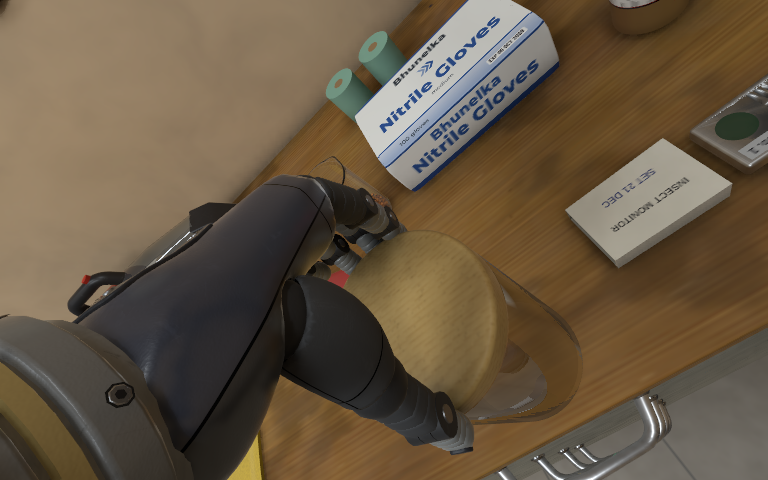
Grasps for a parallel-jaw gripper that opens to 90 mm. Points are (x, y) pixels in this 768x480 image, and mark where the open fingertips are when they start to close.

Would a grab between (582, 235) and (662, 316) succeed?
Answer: No

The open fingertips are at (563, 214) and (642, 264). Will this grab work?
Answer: Yes

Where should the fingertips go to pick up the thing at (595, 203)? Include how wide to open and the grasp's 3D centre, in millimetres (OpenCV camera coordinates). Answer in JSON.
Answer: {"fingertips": [[604, 176], [684, 242]], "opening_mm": 83, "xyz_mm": [211, -28, 302]}

